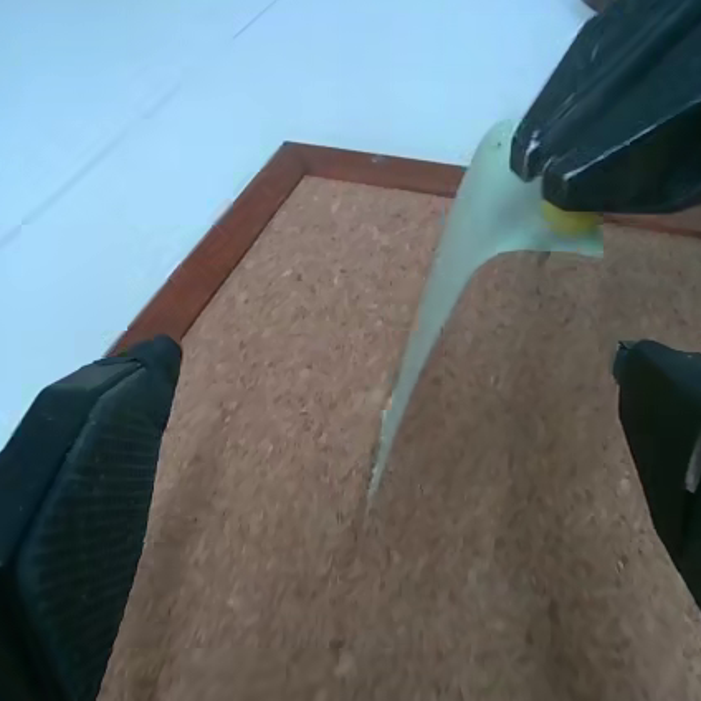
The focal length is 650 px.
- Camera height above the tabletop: 14.8 cm
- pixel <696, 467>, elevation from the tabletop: 7.8 cm
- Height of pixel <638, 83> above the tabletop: 11.2 cm
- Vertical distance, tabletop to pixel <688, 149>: 10.7 cm
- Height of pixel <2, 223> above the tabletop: 0.0 cm
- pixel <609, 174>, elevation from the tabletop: 10.5 cm
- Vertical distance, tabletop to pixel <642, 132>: 11.0 cm
